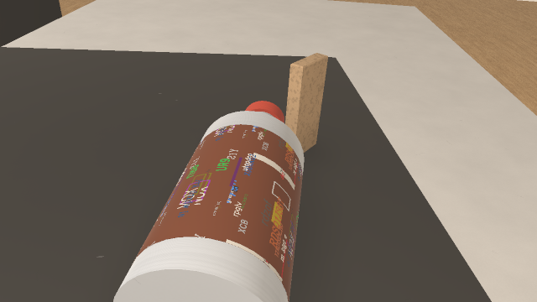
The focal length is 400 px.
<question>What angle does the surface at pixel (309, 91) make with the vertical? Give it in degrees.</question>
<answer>About 0 deg.</answer>
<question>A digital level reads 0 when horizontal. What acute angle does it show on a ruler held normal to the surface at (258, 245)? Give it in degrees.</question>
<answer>About 54 deg.</answer>
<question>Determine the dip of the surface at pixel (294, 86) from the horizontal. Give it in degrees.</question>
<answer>About 90 deg.</answer>
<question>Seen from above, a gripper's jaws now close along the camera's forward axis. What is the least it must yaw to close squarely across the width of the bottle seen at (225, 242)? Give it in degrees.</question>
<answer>About 82 deg.</answer>
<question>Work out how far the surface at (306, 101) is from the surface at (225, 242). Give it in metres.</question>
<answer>About 0.17 m.</answer>
